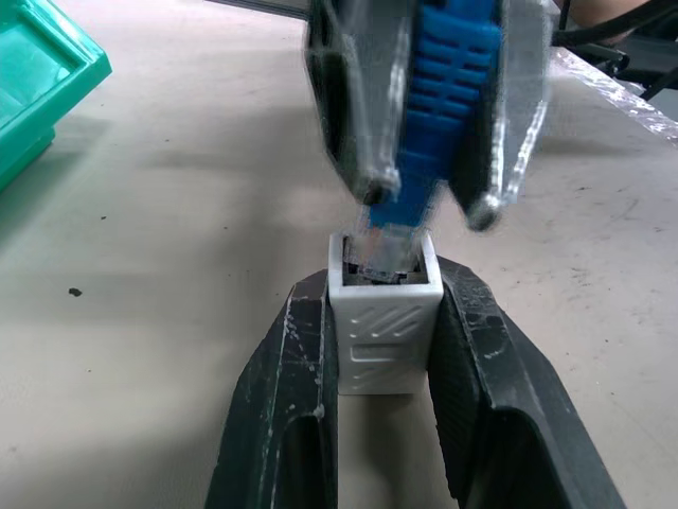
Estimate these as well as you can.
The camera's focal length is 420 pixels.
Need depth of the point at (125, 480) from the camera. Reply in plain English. I'd say 7.7 cm.
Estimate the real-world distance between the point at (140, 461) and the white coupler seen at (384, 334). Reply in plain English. Roughly 5.3 cm in a straight line.
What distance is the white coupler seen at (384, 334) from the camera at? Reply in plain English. Estimated at 8.0 cm.
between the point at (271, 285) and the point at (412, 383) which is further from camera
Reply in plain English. The point at (271, 285) is the farther one.
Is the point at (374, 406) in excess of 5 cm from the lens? yes
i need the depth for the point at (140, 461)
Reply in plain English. Close to 8.0 cm.
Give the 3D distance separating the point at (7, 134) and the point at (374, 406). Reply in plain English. Close to 11.9 cm.
